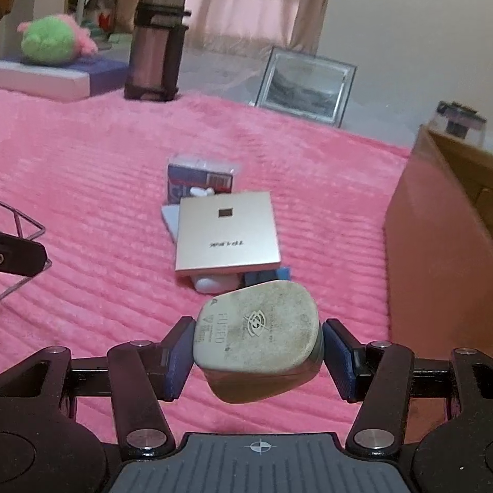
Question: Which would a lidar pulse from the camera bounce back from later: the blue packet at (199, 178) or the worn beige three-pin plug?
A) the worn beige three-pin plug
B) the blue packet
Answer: B) the blue packet

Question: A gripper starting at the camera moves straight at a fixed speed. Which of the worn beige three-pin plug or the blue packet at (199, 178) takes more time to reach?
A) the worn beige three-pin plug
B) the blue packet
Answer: B) the blue packet

